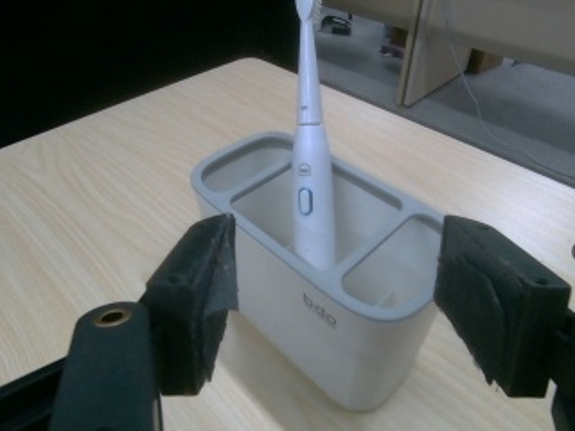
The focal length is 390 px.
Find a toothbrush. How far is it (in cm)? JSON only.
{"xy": [311, 158], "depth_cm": 21.8}
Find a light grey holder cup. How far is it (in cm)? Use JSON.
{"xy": [345, 316], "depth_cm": 16.6}
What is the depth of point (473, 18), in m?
1.509
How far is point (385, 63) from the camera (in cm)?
222.6
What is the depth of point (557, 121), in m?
1.781
